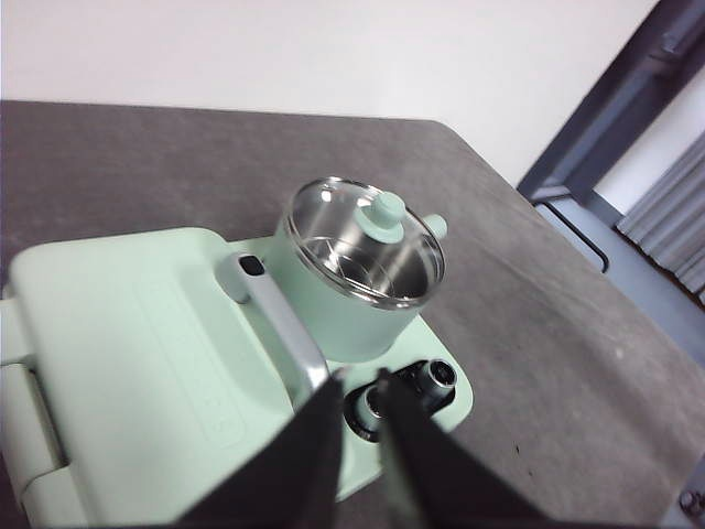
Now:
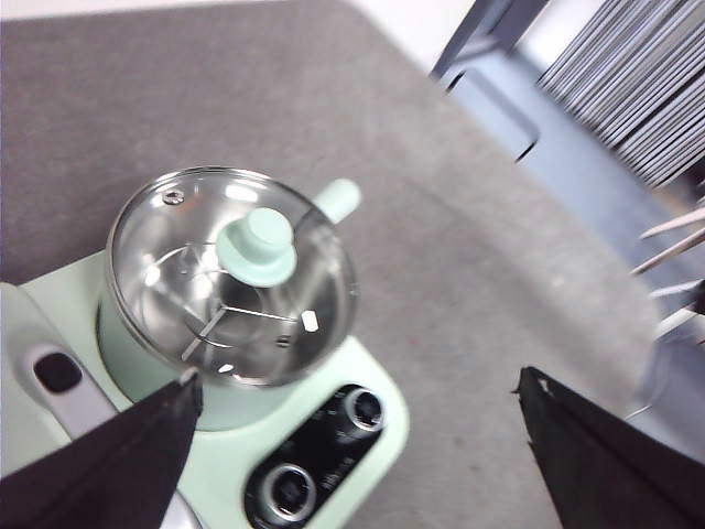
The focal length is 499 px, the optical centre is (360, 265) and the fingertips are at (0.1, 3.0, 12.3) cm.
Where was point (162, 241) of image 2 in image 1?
[315, 222]
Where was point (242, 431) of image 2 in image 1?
[350, 364]
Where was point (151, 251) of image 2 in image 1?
[309, 227]
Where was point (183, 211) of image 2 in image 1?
[331, 206]
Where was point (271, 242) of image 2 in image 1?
[394, 209]
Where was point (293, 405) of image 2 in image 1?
[385, 360]
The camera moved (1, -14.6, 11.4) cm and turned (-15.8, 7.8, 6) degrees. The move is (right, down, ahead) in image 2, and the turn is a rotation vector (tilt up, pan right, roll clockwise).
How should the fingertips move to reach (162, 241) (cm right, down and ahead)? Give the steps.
Same point in image 1: (315, 222)
Lens distortion: small
Without the rotation = (315, 222) rotated by (15.8, -7.8, -6) degrees = (227, 83)
Disparity in y = 83 - 241 = -158 px
Pixels from centre = 83 - 265 = -182 px
Depth = (focal length · move down - pixels from centre · move ahead) / disparity = (499 · (-14.6) - (-182) · 11.4) / (-158) = (-7285.4 - (-2074.8)) / (-158) = -5210.6 / (-158) = 33.0 cm
Right of the camera = (x - centre x) · depth / focal length = (162 - 360) · 33.0 / 499 = -13.1 cm
Down from the camera = (y - centre y) · depth / focal length = (241 - 265) · 33.0 / 499 = -1.6 cm
Offset = (right, down, depth) - fingertips = (-13.1, -1.6, 33.0) - (0.1, 3.0, 12.3) = (-13.2, -4.6, 20.7) cm
Between the fingers? no
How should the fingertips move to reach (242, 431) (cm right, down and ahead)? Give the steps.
Same point in image 1: (350, 364)
Lens distortion: small
Without the rotation = (350, 364) rotated by (15.8, -7.8, -6) degrees = (285, 229)
Disparity in y = 229 - 431 = -202 px
Pixels from centre = 229 - 265 = -36 px
Depth = (focal length · move down - pixels from centre · move ahead) / disparity = (499 · (-14.6) - (-36) · 11.4) / (-202) = (-7285.4 - (-410.4)) / (-202) = -6875 / (-202) = 34.0 cm
Right of the camera = (x - centre x) · depth / focal length = (242 - 360) · 34.0 / 499 = -8.0 cm
Down from the camera = (y - centre y) · depth / focal length = (431 - 265) · 34.0 / 499 = 11.3 cm
Offset = (right, down, depth) - fingertips = (-8.0, 11.3, 34.0) - (0.1, 3.0, 12.3) = (-8.1, 8.3, 21.7) cm
Between the fingers? no
